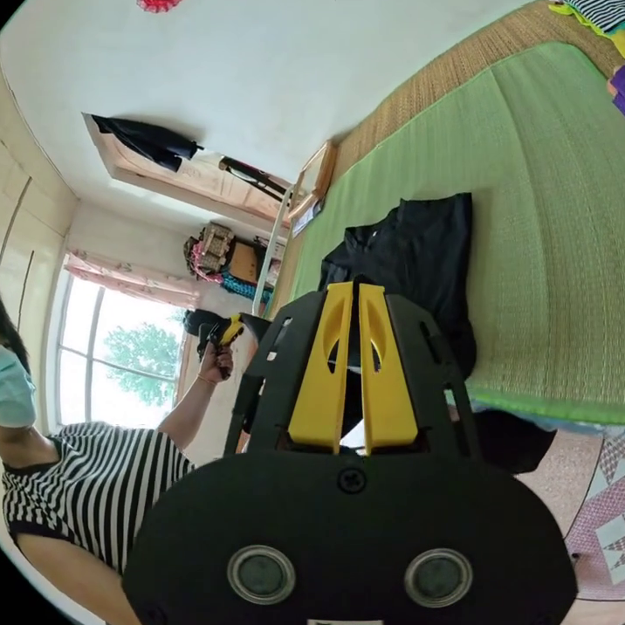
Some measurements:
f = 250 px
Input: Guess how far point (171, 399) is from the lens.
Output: approximately 375 cm
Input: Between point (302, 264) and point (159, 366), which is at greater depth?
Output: point (159, 366)
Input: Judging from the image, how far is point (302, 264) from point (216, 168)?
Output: approximately 142 cm
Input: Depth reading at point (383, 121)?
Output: approximately 82 cm
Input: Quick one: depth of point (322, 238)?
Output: approximately 110 cm
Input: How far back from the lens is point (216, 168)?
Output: approximately 188 cm
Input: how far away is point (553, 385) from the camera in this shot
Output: approximately 22 cm
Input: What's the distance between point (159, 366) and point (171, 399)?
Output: approximately 58 cm
